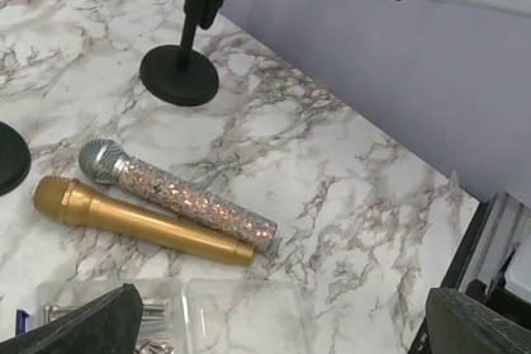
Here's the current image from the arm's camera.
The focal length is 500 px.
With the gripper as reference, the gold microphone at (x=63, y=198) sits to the left.
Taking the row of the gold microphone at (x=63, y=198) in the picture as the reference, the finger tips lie below it.
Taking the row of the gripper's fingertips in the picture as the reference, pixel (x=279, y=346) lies below it.
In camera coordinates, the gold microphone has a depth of 0.50 metres.
